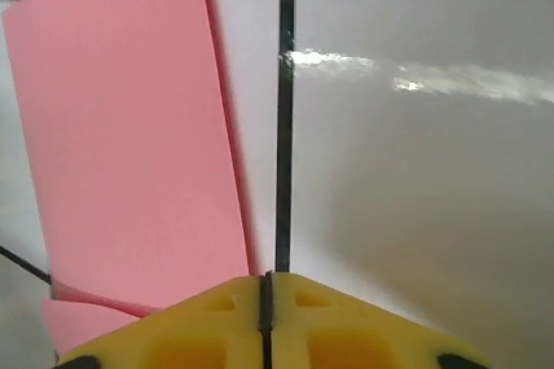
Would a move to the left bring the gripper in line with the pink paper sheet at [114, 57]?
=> Yep.
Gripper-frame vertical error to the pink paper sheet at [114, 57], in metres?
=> Up: 0.024 m.
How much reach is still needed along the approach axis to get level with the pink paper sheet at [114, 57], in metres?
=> 0.063 m.
